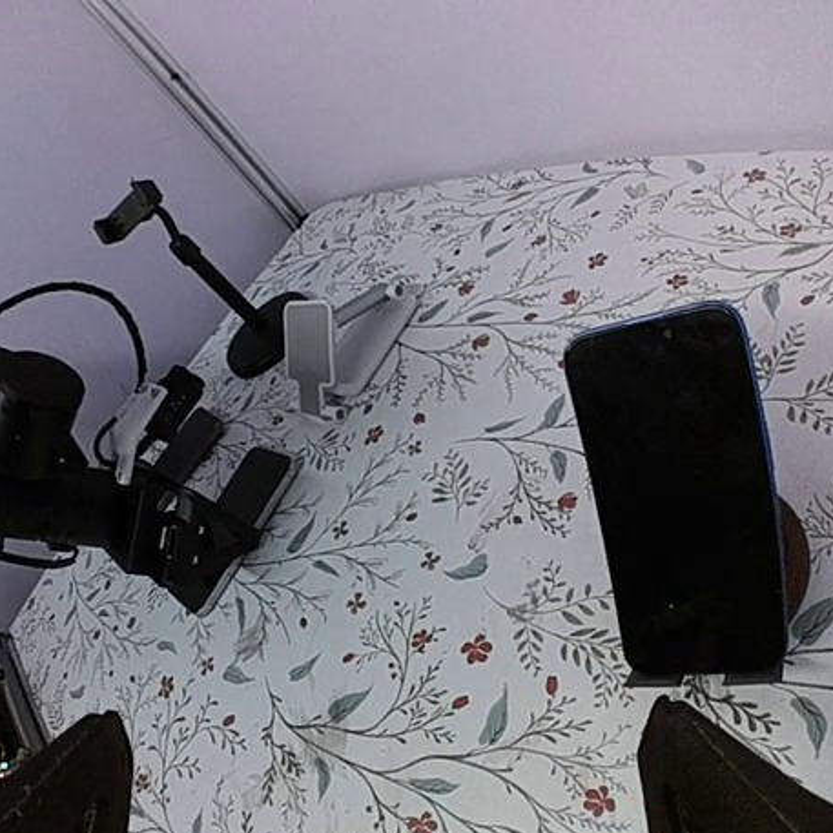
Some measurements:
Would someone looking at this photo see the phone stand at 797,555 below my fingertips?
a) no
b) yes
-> a
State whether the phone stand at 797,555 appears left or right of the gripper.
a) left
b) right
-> b
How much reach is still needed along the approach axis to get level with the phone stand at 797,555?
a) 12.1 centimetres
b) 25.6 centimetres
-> a
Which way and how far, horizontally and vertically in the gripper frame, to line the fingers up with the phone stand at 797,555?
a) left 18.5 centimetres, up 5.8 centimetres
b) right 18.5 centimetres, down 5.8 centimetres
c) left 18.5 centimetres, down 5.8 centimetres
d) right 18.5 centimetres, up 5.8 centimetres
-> b
